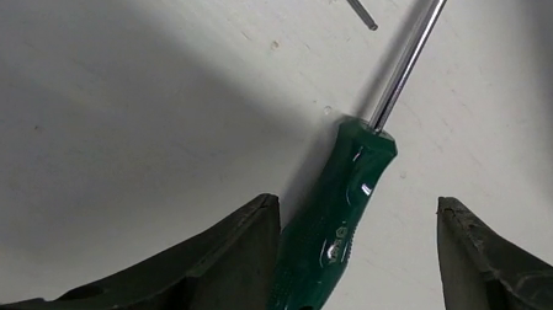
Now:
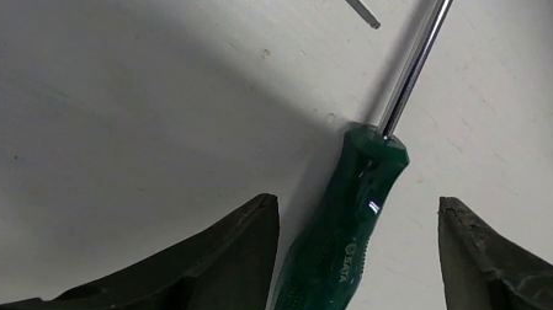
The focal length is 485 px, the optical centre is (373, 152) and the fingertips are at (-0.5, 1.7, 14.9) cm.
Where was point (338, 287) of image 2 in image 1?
[326, 268]
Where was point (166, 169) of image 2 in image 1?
[175, 148]
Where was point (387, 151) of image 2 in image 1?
[379, 141]
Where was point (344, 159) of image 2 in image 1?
[337, 148]
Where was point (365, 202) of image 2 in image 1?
[358, 185]
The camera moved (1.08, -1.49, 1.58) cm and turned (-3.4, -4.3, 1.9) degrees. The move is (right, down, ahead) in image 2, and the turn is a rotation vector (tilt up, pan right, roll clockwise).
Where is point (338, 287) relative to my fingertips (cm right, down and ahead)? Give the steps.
In image 1: (326, 268)
Lens distortion: small
Corrected for the turn = (326, 268) rotated by (3.4, 4.3, -1.9) degrees = (366, 238)
Disparity in y = 238 - 287 = -49 px
Pixels from centre = 238 - 152 = 86 px
Depth = (focal length · move down - pixels from centre · move ahead) / disparity = (485 · (-1.49) - 86 · 1.58) / (-49) = (-722.65 - 135.88) / (-49) = -858.53 / (-49) = 17.5 cm
Right of the camera = (x - centre x) · depth / focal length = (338 - 373) · 17.5 / 485 = -1.3 cm
Down from the camera = (y - centre y) · depth / focal length = (287 - 152) · 17.5 / 485 = 4.9 cm
From the fingertips = (right, down, depth) - fingertips = (-1.3, 4.9, 17.5) - (-0.5, 1.7, 14.9) = (-0.8, 3.2, 2.6) cm
Would closing now pinch that exact spot? no
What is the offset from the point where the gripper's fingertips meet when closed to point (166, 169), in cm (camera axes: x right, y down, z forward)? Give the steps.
In image 1: (175, 148)
Lens distortion: small
Corrected for the turn = (175, 148) rotated by (3.4, 4.3, -1.9) degrees = (215, 125)
Disparity in x = 215 - 166 = 49 px
Pixels from centre = 215 - 373 = -158 px
Depth = (focal length · move right - pixels from centre · move ahead) / disparity = (485 · 1.08 - (-158) · 1.58) / 49 = (523.8 - (-249.64)) / 49 = 773.44 / 49 = 15.8 cm
Right of the camera = (x - centre x) · depth / focal length = (166 - 373) · 15.8 / 485 = -6.7 cm
Down from the camera = (y - centre y) · depth / focal length = (169 - 152) · 15.8 / 485 = 0.6 cm
From the fingertips = (right, down, depth) - fingertips = (-6.7, 0.6, 15.8) - (-0.5, 1.7, 14.9) = (-6.2, -1.1, 0.9) cm
Would closing now pinch that exact spot? no
